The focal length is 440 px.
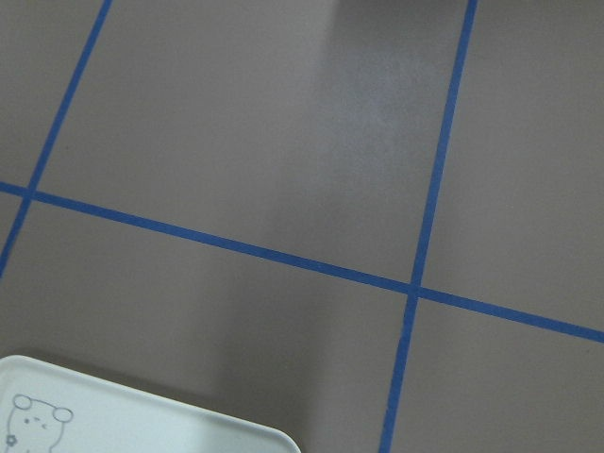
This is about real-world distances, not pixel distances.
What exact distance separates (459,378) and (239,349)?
0.204 metres

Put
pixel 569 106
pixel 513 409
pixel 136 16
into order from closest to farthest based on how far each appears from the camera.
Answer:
1. pixel 513 409
2. pixel 569 106
3. pixel 136 16

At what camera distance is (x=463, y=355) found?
0.401m

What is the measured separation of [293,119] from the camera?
460mm

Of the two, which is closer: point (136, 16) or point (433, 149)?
point (433, 149)

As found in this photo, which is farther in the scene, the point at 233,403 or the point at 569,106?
the point at 569,106

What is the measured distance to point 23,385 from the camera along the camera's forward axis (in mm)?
406

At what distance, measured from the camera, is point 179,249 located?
43.4 cm

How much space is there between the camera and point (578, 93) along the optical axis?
45.4 cm

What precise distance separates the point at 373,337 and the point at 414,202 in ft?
0.455

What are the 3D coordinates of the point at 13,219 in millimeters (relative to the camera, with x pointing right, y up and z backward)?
(-298, 6, -448)

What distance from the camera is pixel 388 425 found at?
391 mm

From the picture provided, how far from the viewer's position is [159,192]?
449mm

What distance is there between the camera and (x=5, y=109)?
476mm

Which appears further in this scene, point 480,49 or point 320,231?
point 480,49

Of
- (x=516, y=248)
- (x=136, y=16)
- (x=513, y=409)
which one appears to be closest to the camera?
(x=513, y=409)

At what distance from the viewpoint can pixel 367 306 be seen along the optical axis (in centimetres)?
41.5

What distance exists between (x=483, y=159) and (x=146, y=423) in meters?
0.412

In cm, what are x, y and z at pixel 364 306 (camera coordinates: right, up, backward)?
(5.9, -7.8, -41.5)

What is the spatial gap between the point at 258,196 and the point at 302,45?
0.585 ft

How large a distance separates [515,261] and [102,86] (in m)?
0.468

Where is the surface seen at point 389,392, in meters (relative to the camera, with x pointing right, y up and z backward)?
(0.079, -0.153, -0.397)

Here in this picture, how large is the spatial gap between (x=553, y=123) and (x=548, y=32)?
107 millimetres
